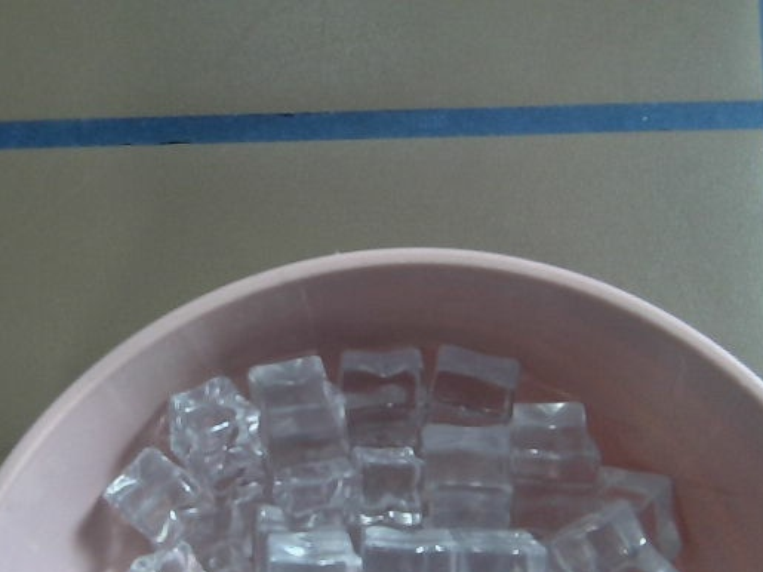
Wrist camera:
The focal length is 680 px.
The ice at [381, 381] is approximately 2.2 centimeters in width.
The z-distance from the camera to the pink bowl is 15.9 centimeters.
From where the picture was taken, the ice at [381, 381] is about 19.0 centimeters away.
